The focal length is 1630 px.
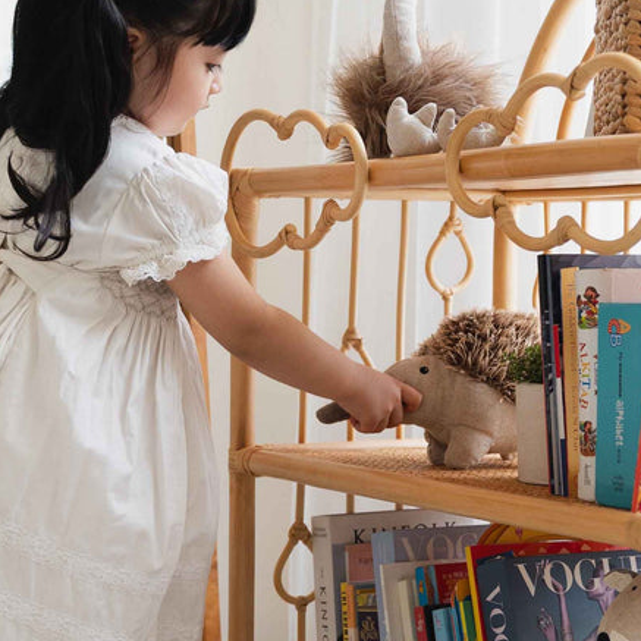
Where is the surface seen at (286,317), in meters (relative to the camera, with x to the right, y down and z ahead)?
(-0.03, 0.00, 1.43)

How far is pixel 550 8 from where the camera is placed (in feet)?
5.57

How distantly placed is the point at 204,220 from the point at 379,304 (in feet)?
2.29

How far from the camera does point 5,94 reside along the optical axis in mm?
1444

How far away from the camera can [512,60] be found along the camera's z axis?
1796mm

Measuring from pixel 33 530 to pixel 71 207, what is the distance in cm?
27

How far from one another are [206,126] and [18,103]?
0.78 m

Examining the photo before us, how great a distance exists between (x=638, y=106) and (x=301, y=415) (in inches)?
27.9

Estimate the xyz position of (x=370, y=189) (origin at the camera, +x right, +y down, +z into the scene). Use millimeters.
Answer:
(47, -122, 1540)

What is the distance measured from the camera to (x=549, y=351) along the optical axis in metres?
1.32

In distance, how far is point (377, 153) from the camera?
1.55 meters

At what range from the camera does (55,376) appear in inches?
53.4

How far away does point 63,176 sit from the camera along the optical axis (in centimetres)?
135

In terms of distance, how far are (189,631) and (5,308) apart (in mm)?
327

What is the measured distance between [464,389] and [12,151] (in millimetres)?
444

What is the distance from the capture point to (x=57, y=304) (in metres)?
1.39

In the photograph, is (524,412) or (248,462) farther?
(248,462)

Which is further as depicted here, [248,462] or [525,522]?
[248,462]

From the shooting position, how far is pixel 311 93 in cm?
222

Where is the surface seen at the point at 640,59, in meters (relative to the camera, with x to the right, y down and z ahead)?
(0.24, -0.19, 1.22)

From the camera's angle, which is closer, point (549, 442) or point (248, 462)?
point (549, 442)
